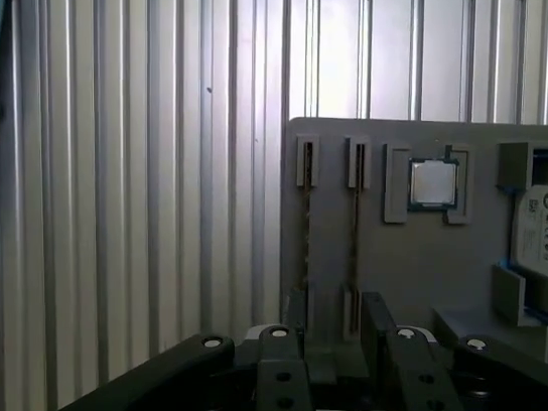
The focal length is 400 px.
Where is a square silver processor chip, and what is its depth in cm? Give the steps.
Pixel: (433, 176)
Opposite edges: (410, 182), (455, 184)
Apparent size = √((455 − 410)² + (184 − 182)²) = 45 px
Actual size ≈ 3.3 cm
Depth = focal length × actual size ÷ apparent size = 400 × 3.3 ÷ 45 = 29.3 cm
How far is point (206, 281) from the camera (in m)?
0.30
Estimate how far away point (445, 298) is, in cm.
30.1
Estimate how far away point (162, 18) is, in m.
0.29
